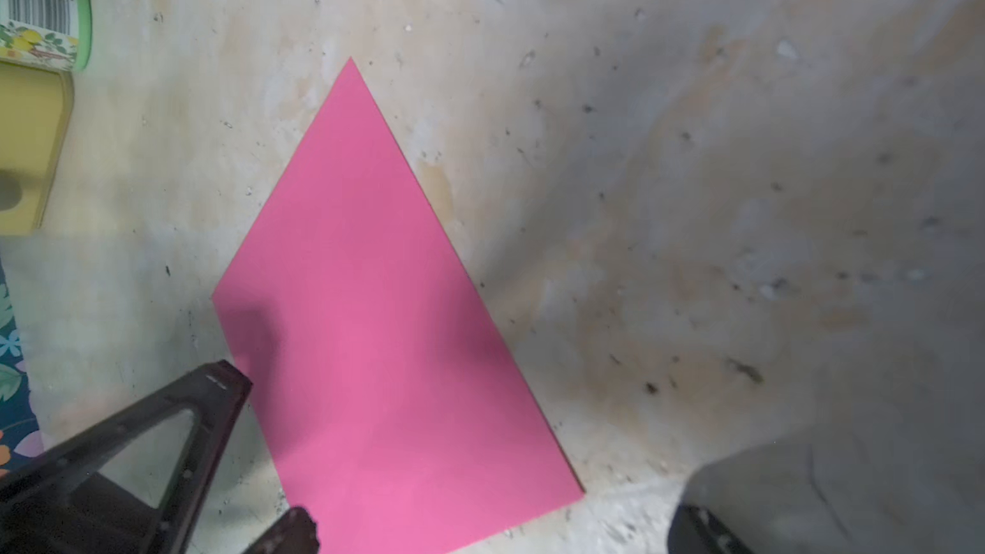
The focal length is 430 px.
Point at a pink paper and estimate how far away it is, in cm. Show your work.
Location: (415, 450)
Opposite edges: (271, 195), (456, 548)
Size in the image = √((456 − 271)² + (548 − 195)²) = 399 px
True size ≈ 14.4 cm
Depth = focal length × true size / size in the image = 430 × 14.4 / 399 = 15.5 cm
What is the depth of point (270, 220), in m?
0.18
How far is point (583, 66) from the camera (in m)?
0.10
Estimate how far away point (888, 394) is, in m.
0.07
